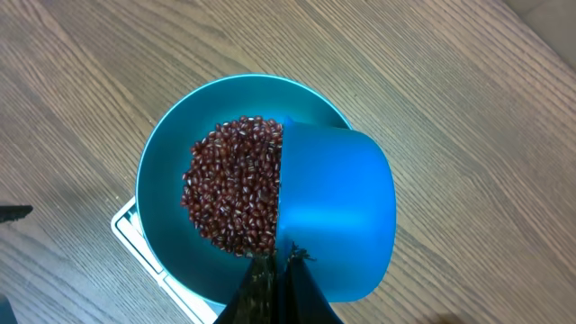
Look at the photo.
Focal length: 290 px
How far does the point at (406, 200) lie from the point of view of this shot, in mm? Digits only. -> 312
Give me the range from the camera to the point at (451, 250). I need it in mm. Digits only. -> 310
camera to the point at (135, 148) distance pls
I need it in mm. Digits only. -> 309
the camera and the point at (553, 268) less than 100mm apart? (Y/N) -> N.
distance camera the point at (170, 71)
I need it in mm. Digits only. -> 314
please estimate depth for the point at (302, 31)
I need it in mm. Digits only. -> 320
Depth estimate for the point at (145, 126), please. I need it in mm. Digits only. -> 311
